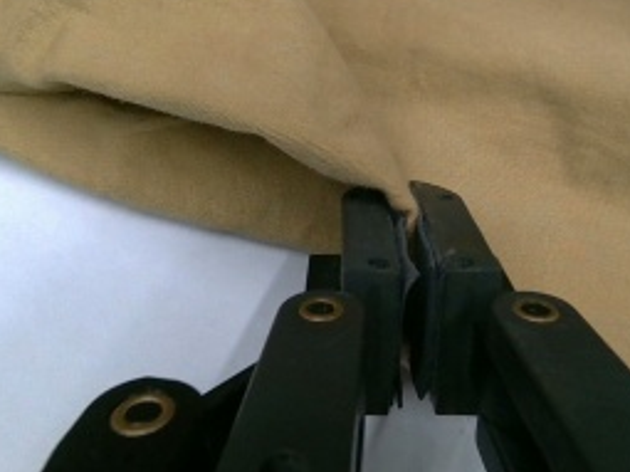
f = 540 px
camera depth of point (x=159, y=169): 14.7 cm
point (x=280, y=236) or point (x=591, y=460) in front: point (x=591, y=460)
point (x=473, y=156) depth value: 15.2 cm
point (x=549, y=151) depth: 15.4 cm
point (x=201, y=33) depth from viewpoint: 13.5 cm
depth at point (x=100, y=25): 14.0 cm
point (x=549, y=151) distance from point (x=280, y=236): 8.4 cm
